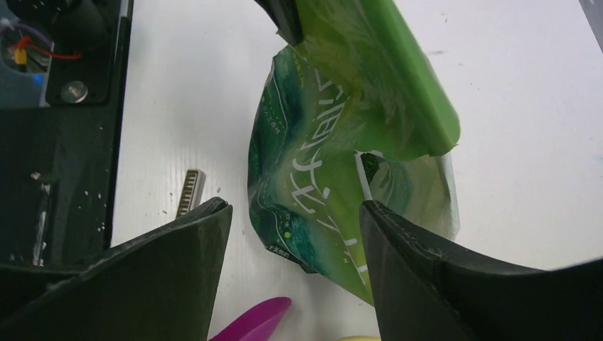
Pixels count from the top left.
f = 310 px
Give me the side offset to the bag seen at (333, 192), measured from the fingertips. In cm, please.

2.1 centimeters to the right

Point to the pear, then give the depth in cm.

pear not visible

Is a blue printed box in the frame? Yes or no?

no

